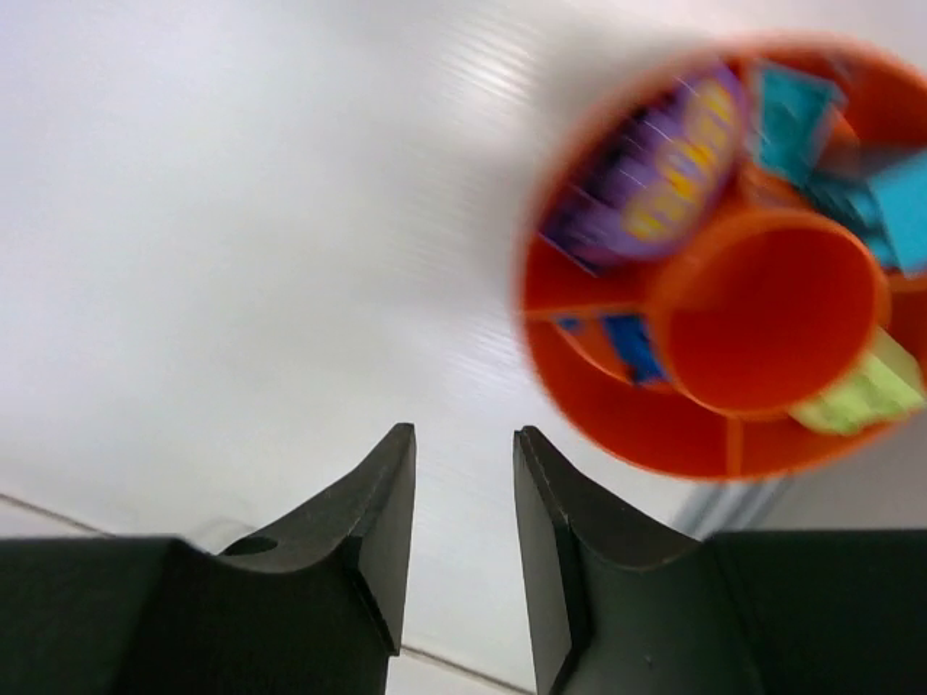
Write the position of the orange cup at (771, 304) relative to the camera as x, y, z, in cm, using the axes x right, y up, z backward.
(11.4, 1.9, -21.7)
